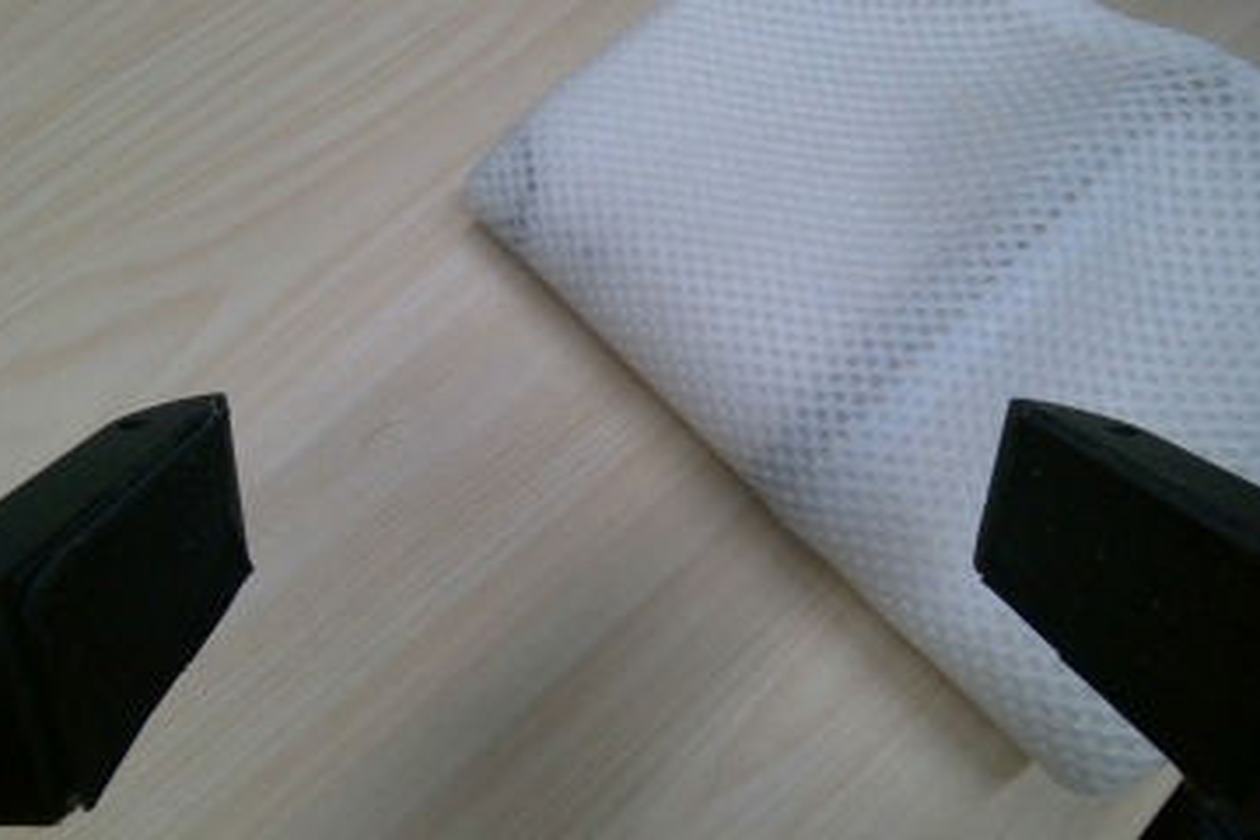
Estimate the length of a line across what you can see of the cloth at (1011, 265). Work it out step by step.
True size ≈ 15.4 cm
Opposite edges: (778, 512), (1216, 50)
Size in the image = √((1216 − 778)² + (512 − 50)²) = 637 px
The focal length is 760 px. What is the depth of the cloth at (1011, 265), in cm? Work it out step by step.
Distance from the camera = focal length × true size ÷ size in the image = 760 × 15.4 ÷ 637 = 18.4 cm
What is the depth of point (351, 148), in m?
0.217
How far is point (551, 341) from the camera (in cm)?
19.8
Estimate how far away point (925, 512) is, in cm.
15.9
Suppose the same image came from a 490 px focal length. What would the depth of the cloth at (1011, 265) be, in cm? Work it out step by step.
Distance from the camera = focal length × true size ÷ size in the image = 490 × 15.4 ÷ 637 = 11.8 cm
